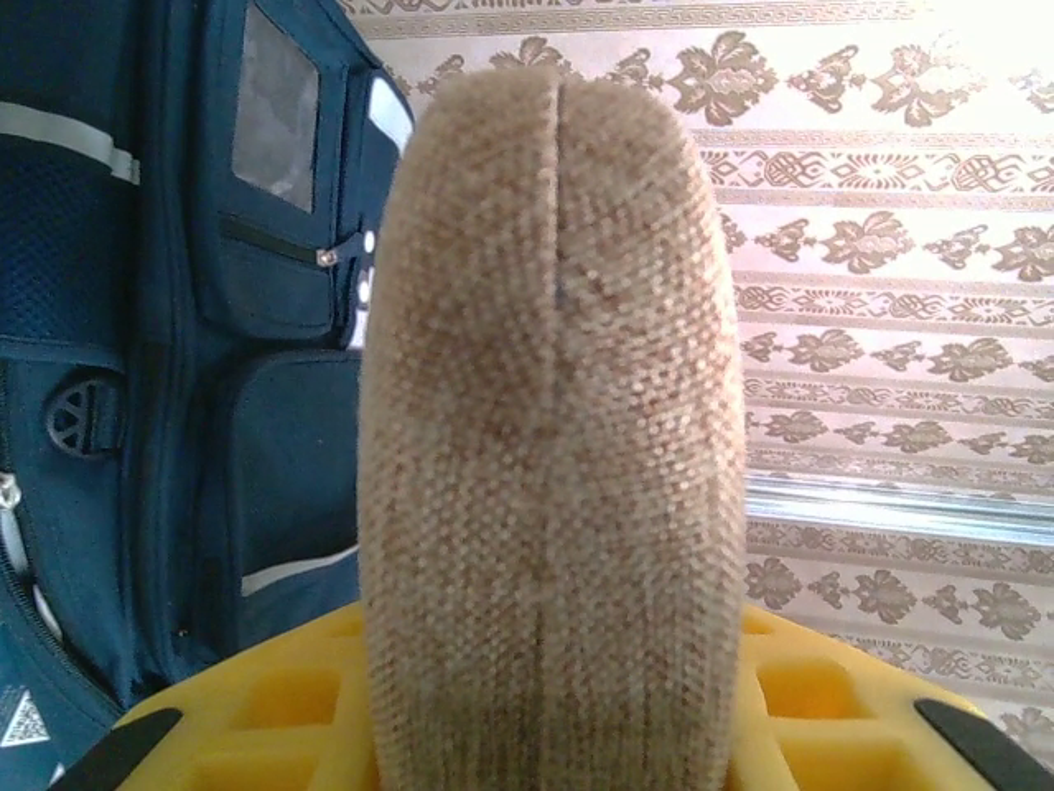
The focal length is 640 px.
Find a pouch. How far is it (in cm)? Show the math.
Location: (552, 445)
Edge pixels: (361, 429), (743, 429)
Span in the image = 743 - 361 = 382 px
Physical span ≈ 3.4 cm
Distance from the camera = focal length * physical span / span in the image = 640 * 3.4 / 382 = 5.7 cm
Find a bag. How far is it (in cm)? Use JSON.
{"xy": [181, 330], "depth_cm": 26.1}
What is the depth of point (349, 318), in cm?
39.0
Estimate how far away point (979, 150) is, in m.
0.457
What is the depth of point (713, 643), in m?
0.055
